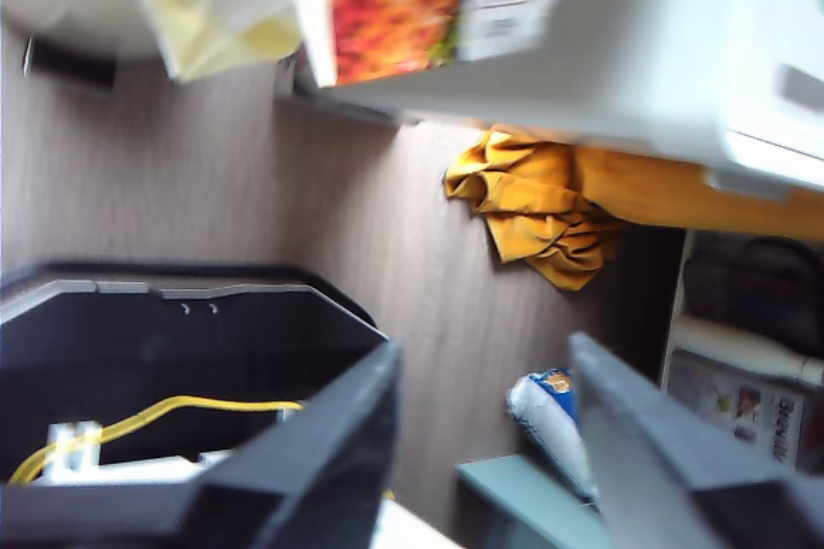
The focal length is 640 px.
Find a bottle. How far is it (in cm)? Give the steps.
Position in the image: (748, 351)
Edges: (746, 371), (758, 334)
Span in the image = √((758 - 746)² + (371 - 334)²) = 39 px
True span ≈ 6.9 cm
Depth = focal length · true span / span in the image = 640 · 6.9 / 39 = 113.2 cm
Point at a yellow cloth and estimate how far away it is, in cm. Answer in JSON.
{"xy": [518, 180], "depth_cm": 113.8}
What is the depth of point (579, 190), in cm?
122.9
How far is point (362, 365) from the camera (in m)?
0.117
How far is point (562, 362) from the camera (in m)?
1.310
